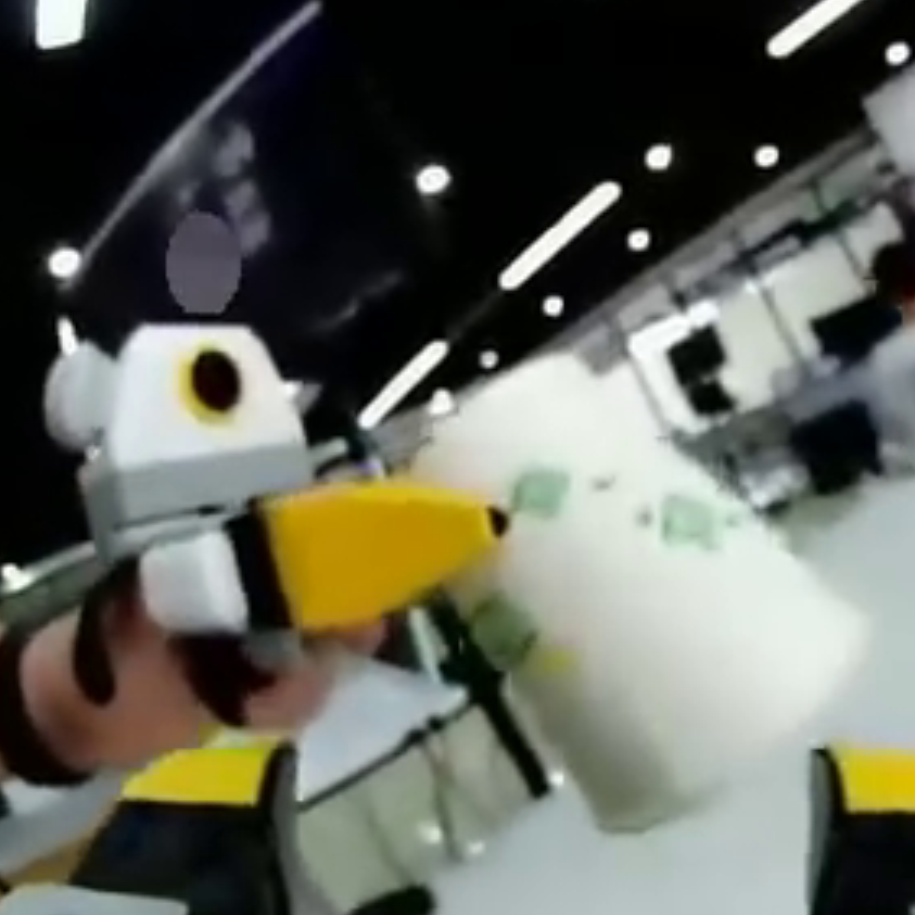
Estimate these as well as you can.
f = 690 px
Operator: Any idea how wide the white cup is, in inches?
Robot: 2.2
